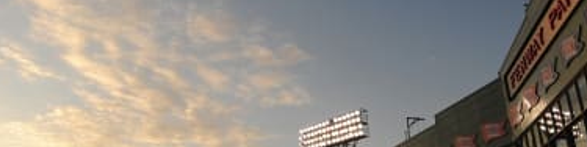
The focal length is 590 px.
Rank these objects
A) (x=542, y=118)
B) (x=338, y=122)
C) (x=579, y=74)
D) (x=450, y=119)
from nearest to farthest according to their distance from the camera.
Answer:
(x=579, y=74), (x=542, y=118), (x=450, y=119), (x=338, y=122)

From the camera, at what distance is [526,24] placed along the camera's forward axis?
894 inches

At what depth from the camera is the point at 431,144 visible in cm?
3992

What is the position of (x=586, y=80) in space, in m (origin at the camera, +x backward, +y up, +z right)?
(-16.91, -0.20, 8.10)

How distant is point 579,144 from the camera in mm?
17531

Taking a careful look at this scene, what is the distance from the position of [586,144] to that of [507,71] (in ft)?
29.5

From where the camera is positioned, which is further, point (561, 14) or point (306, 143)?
point (306, 143)

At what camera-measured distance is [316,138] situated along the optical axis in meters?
66.9

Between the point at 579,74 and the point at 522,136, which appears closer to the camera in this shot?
the point at 579,74

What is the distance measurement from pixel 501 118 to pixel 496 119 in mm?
350

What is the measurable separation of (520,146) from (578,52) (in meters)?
8.43

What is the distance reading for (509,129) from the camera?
31.7 metres

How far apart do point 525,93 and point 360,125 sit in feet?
129

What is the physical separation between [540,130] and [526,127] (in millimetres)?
1966

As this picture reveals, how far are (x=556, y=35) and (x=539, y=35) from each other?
170 cm

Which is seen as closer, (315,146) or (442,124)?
(442,124)

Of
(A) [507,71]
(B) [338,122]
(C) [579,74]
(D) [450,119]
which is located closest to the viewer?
(C) [579,74]

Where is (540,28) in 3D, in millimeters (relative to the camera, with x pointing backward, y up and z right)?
(-20780, 1510, 8450)

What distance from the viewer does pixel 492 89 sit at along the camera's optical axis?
1302 inches

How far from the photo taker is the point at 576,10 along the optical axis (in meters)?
17.5

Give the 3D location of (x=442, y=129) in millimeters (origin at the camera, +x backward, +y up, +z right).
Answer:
(-38307, -3559, 9551)

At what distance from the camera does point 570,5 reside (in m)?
18.0

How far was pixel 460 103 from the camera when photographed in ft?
119
